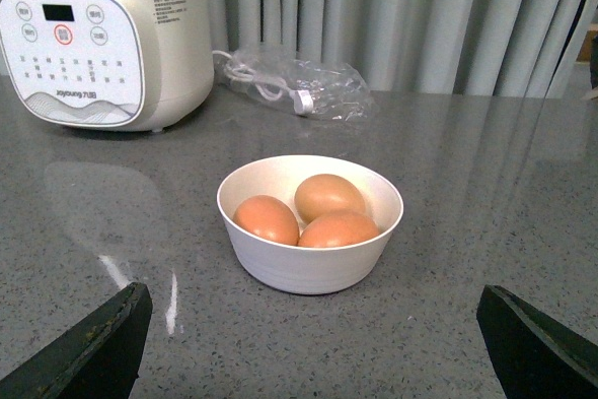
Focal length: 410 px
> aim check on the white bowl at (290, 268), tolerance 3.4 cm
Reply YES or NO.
NO
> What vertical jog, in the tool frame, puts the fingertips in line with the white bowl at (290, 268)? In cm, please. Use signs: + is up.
-7.5
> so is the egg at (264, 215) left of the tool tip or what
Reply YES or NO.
YES
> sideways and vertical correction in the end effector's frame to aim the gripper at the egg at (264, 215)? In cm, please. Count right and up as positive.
-1.5, -6.1
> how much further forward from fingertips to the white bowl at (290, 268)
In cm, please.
10.3
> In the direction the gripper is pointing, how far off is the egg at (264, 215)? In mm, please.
137
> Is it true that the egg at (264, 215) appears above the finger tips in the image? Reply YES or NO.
YES
